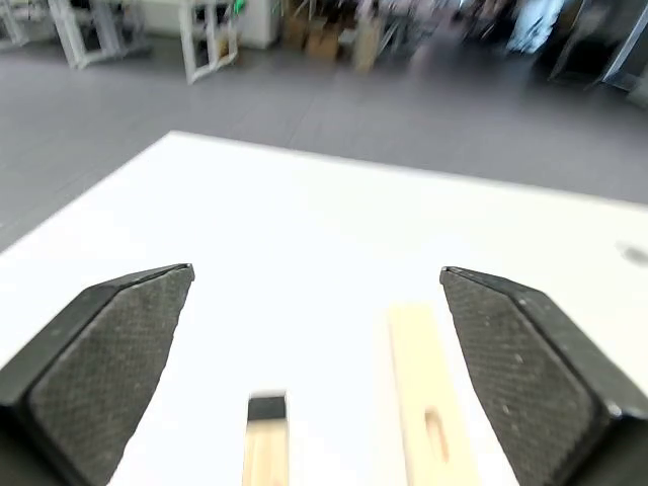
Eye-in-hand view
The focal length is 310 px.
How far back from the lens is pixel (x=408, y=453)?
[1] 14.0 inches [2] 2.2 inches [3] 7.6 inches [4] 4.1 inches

[3] 7.6 inches

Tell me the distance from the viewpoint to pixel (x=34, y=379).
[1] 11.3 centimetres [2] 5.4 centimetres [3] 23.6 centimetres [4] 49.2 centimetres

[2] 5.4 centimetres

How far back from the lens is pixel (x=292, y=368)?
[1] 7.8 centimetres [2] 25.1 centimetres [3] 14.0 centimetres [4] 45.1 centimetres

[2] 25.1 centimetres

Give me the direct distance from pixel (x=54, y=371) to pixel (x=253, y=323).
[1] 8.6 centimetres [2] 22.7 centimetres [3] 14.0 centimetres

[2] 22.7 centimetres

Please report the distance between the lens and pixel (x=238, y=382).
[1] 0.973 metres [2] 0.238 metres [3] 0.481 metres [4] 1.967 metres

[2] 0.238 metres

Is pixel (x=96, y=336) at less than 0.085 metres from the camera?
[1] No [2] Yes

[2] Yes

